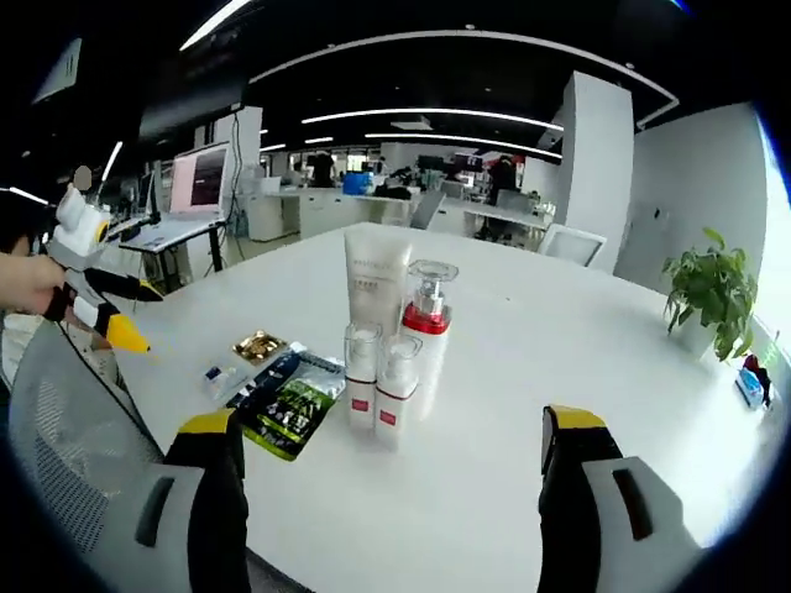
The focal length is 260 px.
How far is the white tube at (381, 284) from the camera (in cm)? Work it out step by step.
Physical span ≈ 5.0 cm
Endpoints: (348, 280), (404, 288)
Span in pixels = √((404 - 348)² + (288 - 280)²) = 57 px
Depth = focal length · physical span / span in pixels = 260 · 5.0 / 57 = 22.8 cm
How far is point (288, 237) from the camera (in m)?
3.627
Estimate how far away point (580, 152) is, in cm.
178.0
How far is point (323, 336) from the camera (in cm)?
39.3
